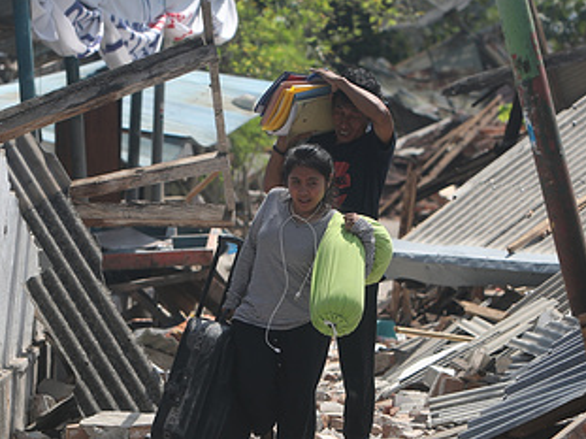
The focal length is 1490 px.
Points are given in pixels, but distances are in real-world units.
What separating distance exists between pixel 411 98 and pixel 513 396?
89.7 feet

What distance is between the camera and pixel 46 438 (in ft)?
31.2

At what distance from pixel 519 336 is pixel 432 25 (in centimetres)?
2992

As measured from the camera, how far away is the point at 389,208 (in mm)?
24966

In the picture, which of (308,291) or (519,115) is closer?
(308,291)

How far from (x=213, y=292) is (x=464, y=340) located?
369 centimetres

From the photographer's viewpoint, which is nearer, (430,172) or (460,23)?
(430,172)

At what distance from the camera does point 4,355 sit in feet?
31.4

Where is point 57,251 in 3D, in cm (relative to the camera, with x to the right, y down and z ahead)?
(-174, 24, 1095)

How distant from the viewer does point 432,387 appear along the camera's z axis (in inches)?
428

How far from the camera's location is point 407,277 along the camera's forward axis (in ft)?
46.2

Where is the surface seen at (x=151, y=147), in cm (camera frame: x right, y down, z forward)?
(-179, -91, 1893)

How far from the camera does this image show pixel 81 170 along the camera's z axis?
1538 cm

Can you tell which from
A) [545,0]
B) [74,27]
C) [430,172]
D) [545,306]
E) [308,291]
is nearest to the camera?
[308,291]

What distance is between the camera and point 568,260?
28.5ft

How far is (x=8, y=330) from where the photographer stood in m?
9.81

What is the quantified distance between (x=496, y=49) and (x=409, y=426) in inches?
1143

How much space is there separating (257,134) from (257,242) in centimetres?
1680

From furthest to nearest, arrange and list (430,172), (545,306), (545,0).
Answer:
(545,0) → (430,172) → (545,306)

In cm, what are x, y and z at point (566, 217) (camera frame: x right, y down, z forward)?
(156, -1, 863)

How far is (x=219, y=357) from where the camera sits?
7733 mm

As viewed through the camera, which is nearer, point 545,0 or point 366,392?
point 366,392

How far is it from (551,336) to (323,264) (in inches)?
73.6
